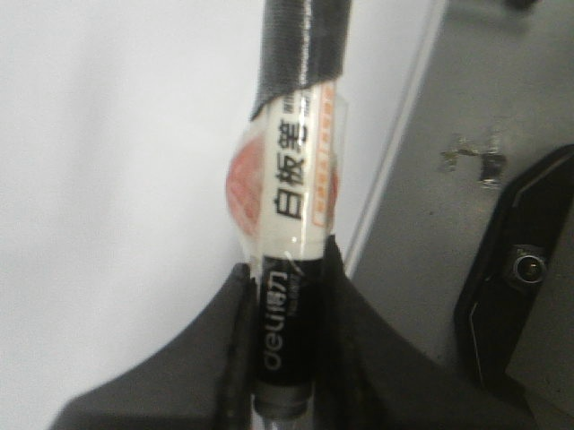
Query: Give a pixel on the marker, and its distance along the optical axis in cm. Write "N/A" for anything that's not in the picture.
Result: (297,188), 10.5 cm
